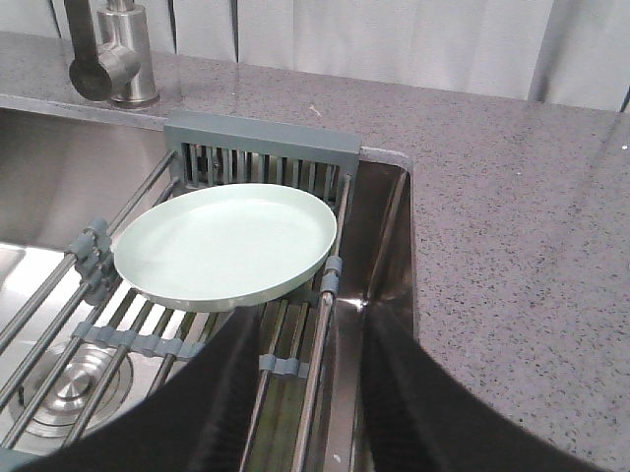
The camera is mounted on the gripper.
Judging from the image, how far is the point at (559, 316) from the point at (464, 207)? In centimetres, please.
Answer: ~12.2 cm
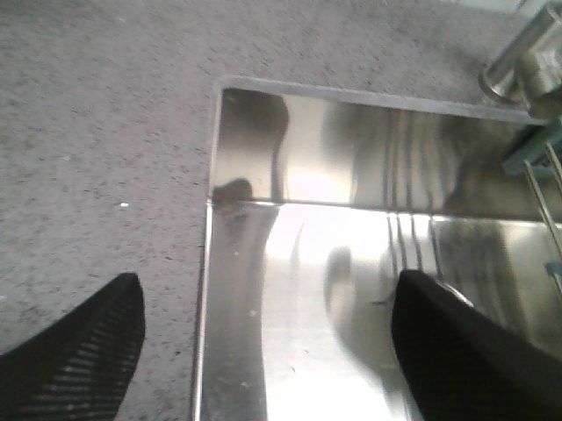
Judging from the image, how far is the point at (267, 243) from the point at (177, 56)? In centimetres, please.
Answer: ~24.0 cm
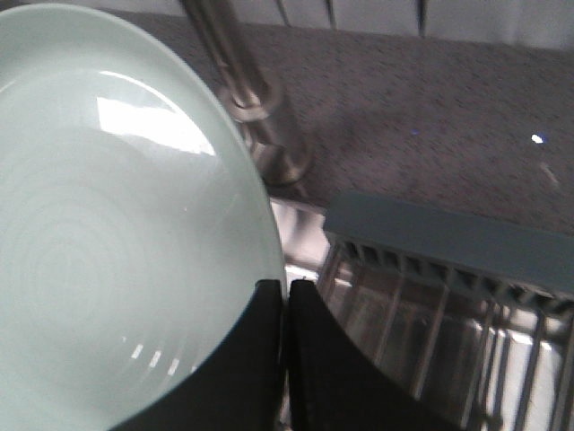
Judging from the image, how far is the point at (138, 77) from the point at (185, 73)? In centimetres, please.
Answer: ~2.7 cm
